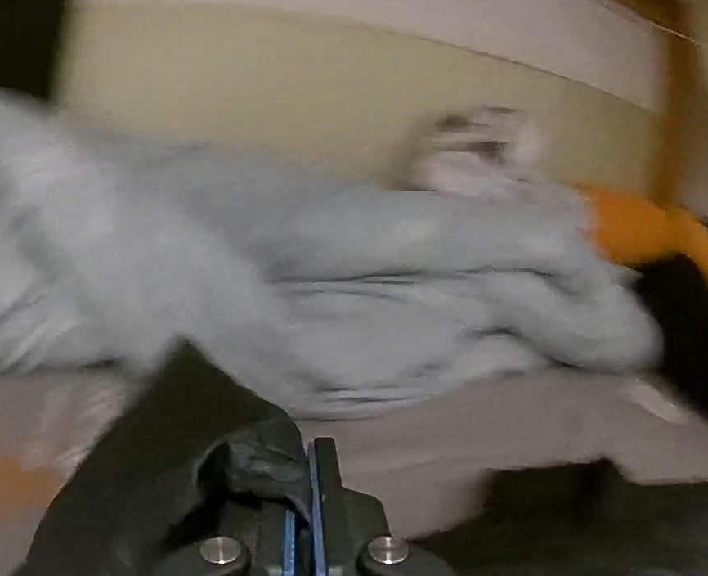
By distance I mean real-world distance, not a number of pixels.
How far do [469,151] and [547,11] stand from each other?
48.8cm

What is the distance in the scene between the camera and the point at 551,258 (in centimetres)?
70.2

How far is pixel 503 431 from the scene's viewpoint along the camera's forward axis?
0.56m

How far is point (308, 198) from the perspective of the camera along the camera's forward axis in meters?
0.65

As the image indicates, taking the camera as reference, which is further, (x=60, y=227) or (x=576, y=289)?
(x=576, y=289)

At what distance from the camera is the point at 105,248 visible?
46.8cm

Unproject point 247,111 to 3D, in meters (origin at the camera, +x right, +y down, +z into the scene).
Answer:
(-0.191, -0.330, 0.881)

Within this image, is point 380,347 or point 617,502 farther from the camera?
point 380,347

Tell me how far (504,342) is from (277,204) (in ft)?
1.27

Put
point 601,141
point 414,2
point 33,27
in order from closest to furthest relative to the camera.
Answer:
point 33,27
point 414,2
point 601,141

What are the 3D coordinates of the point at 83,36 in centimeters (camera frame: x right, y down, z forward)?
(-47.8, -47.6, 74.5)

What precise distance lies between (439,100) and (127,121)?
61.7cm

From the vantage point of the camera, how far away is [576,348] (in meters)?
0.73

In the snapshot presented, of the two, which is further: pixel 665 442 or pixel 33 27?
pixel 33 27

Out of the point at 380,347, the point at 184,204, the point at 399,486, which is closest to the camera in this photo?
the point at 399,486

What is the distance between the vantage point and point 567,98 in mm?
1089

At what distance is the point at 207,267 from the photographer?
18.83 inches

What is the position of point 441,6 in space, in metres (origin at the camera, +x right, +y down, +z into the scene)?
(0.198, -0.591, 0.935)

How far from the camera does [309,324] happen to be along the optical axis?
0.52 metres

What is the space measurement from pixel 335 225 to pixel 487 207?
233 millimetres

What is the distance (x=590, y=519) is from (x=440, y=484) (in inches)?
5.96

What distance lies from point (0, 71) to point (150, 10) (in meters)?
0.29

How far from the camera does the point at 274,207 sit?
63.6 centimetres
